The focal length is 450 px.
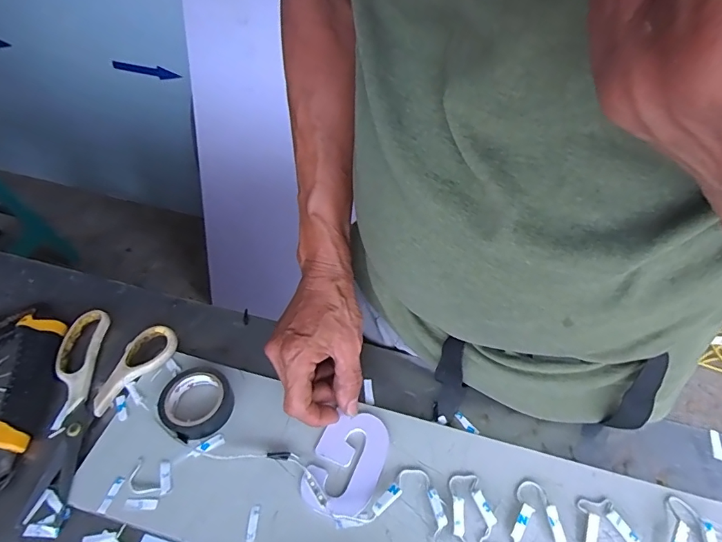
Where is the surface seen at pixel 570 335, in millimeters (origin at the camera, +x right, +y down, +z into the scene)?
(122, 37, 251)

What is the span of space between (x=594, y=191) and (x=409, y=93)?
113mm

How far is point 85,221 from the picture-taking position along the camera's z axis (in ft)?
5.059

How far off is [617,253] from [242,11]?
105.2 centimetres

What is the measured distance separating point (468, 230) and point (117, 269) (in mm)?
1505

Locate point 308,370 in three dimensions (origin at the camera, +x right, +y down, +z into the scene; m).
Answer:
(-0.040, 0.079, 0.357)

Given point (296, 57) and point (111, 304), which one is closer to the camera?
point (296, 57)

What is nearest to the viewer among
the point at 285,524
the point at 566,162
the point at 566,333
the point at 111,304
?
the point at 566,162

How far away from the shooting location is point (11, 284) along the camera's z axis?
508mm

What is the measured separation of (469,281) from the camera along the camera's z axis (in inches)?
10.12

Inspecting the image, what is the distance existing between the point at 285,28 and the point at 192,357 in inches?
12.03

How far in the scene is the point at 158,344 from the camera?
17.84 inches

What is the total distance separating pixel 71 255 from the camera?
4.783ft

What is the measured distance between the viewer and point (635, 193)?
8.52 inches

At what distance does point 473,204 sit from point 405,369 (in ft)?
0.779

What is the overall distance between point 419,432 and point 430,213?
22.2 cm

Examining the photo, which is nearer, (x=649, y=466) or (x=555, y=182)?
(x=555, y=182)

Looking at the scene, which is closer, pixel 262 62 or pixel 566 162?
pixel 566 162

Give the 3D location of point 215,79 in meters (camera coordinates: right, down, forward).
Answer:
(-0.328, -0.438, 1.049)

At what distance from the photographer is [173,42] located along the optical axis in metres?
1.526

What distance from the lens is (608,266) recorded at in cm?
21.2

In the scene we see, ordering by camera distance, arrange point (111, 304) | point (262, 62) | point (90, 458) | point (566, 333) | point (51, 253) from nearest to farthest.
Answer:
point (566, 333)
point (90, 458)
point (111, 304)
point (262, 62)
point (51, 253)

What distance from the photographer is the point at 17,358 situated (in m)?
0.434
